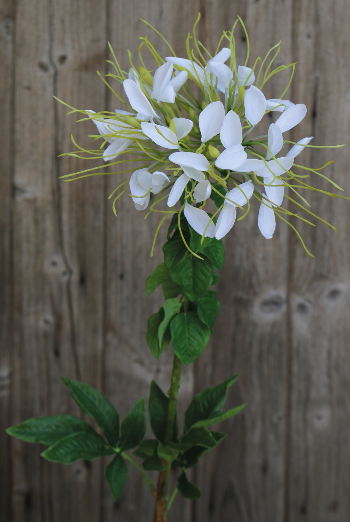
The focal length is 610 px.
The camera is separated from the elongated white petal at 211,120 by 397 millimeters.
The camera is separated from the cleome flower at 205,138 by 404 millimeters.
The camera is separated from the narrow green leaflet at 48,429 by 522 millimeters.
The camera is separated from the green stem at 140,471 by 505 millimeters.
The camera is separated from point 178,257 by 438 millimeters.
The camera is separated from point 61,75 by 704 millimeters.
